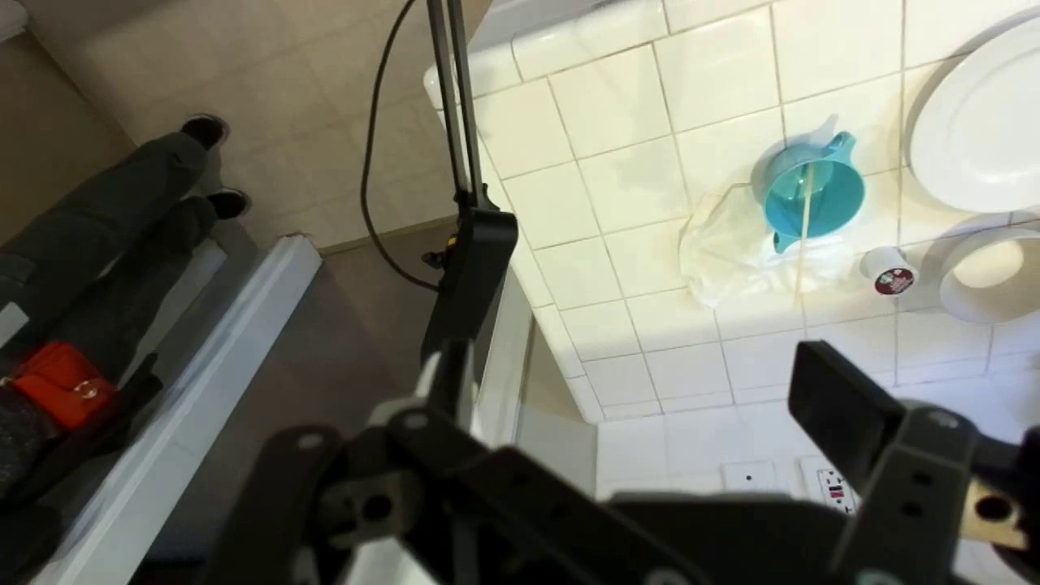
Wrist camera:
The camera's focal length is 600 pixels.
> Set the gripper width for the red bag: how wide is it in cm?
17 cm
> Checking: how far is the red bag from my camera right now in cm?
128 cm
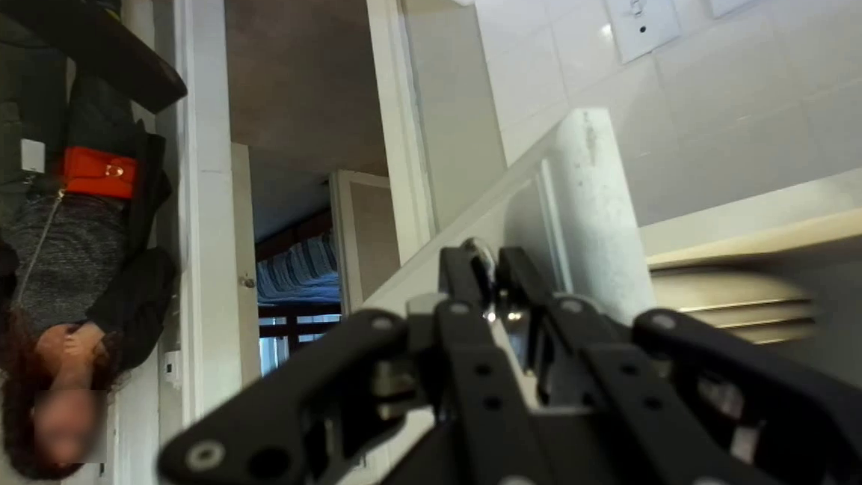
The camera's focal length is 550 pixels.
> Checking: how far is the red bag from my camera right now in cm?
152 cm
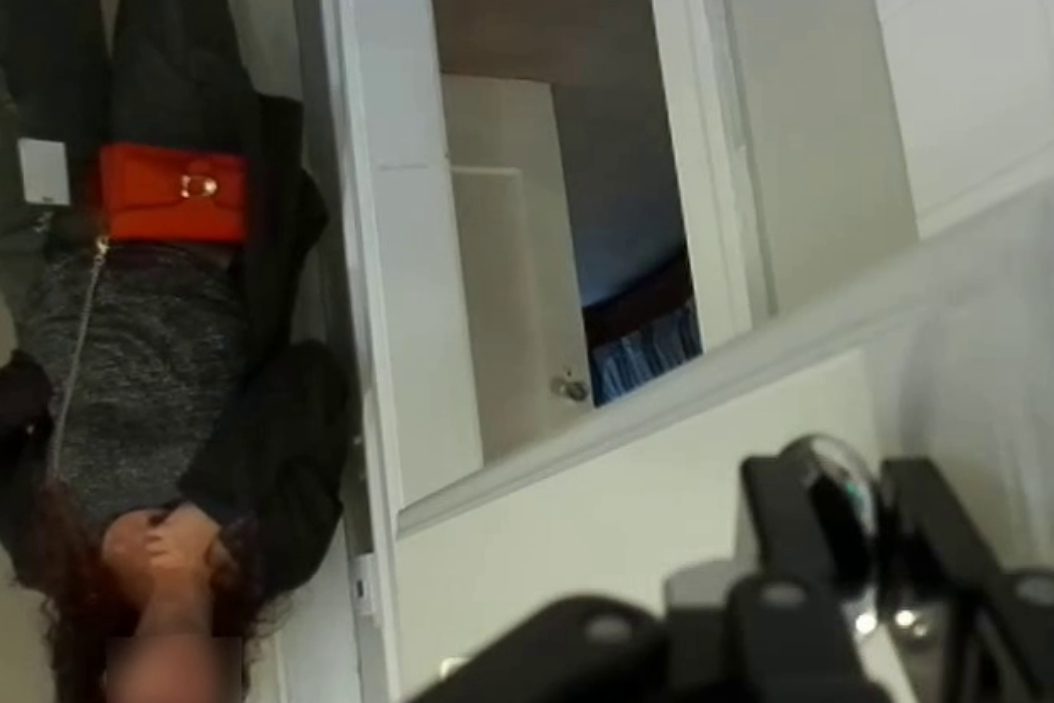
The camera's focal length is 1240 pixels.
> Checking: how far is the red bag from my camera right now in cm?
163 cm
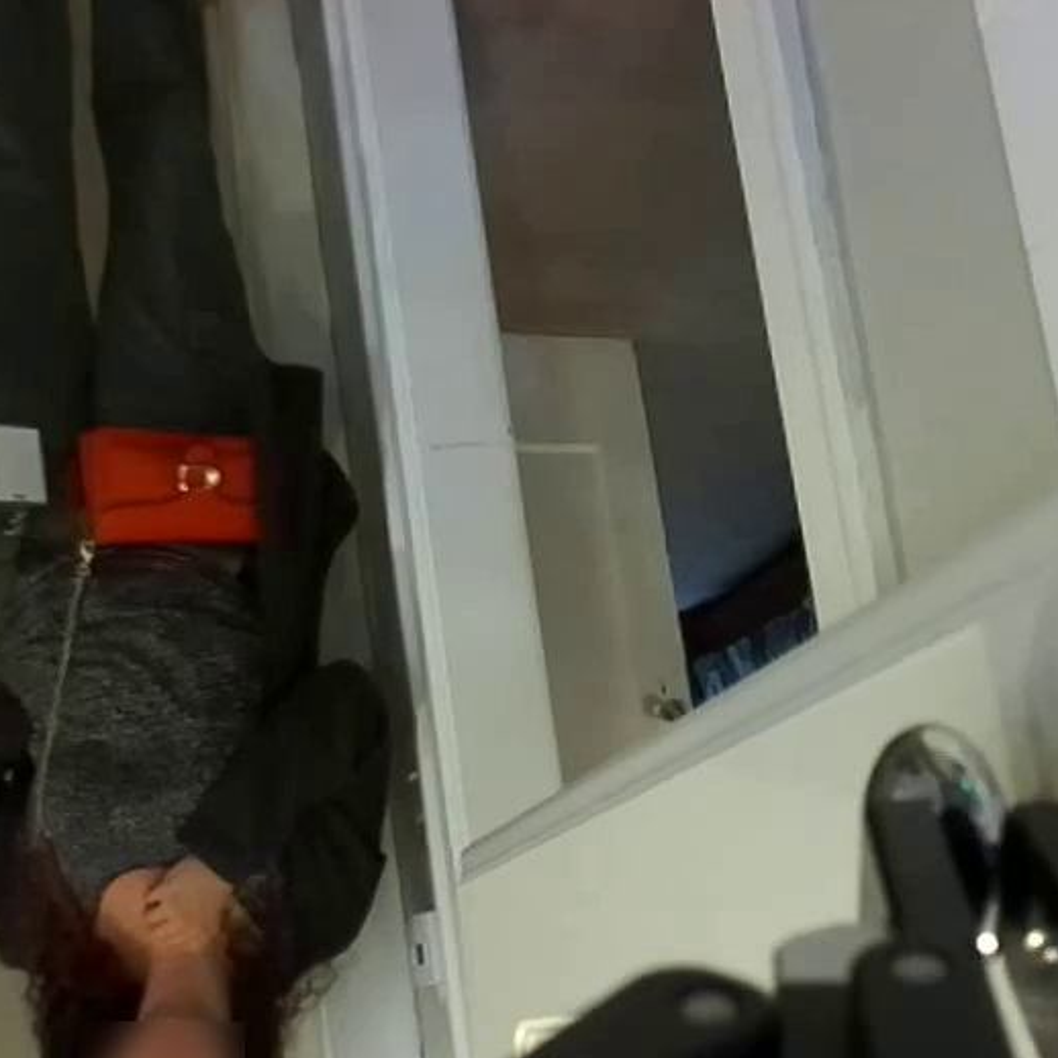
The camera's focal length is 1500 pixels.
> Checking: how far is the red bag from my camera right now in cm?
164 cm
